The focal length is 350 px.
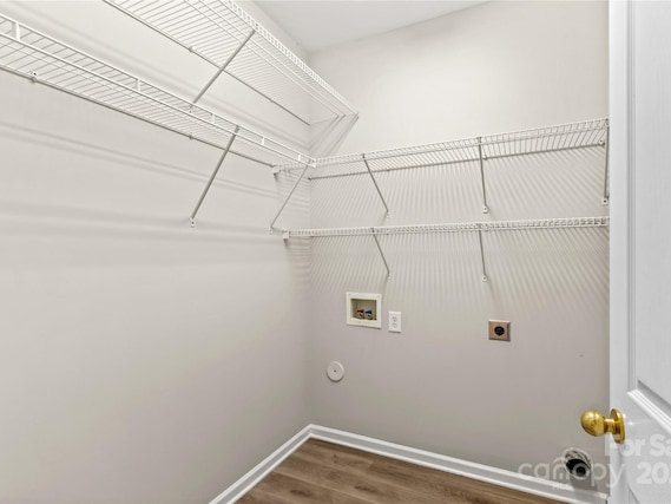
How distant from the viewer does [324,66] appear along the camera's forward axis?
7.24 feet

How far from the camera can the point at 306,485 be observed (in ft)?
5.64

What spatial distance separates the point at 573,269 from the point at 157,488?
193cm

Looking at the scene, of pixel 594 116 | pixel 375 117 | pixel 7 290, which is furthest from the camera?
pixel 375 117

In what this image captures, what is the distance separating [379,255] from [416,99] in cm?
88

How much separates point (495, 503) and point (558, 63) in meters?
2.03

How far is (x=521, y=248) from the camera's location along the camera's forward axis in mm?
1669

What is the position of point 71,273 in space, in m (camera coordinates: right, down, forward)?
(-0.80, 0.06, 1.10)

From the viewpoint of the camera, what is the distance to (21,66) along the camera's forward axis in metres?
1.00

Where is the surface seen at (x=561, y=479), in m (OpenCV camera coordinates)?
(1.05, 1.05, 1.59)

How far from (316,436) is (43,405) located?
1515 millimetres

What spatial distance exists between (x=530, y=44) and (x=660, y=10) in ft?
4.53

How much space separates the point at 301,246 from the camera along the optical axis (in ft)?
7.16

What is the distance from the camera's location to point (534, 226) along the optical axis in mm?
1507

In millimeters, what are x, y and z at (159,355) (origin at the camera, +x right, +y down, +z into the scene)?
(-661, 392, 1361)

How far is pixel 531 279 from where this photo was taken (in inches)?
65.0

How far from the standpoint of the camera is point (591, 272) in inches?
60.2

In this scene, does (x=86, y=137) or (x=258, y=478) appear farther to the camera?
(x=258, y=478)

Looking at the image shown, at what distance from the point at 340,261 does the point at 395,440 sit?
1.06m

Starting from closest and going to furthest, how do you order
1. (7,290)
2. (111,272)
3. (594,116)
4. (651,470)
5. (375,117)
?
(651,470) < (7,290) < (111,272) < (594,116) < (375,117)

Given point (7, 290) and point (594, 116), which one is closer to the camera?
point (7, 290)

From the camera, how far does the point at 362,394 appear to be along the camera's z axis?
2063mm
